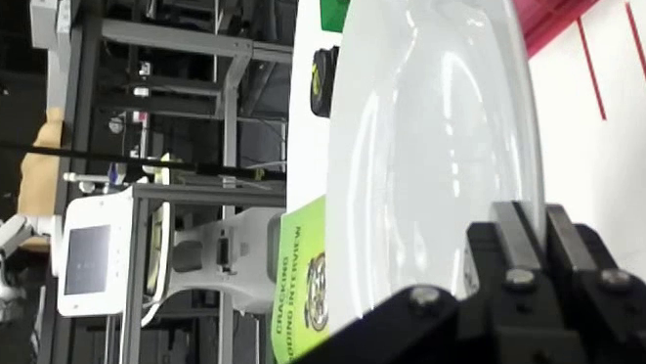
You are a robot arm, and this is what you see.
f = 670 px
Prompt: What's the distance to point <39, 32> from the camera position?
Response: It's about 347.5 cm away.

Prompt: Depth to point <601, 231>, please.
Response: The depth is 31.3 cm.

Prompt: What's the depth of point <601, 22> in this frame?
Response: That's 32.5 cm.

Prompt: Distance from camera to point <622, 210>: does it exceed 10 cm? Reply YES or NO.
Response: YES

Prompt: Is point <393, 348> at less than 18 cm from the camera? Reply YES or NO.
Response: YES

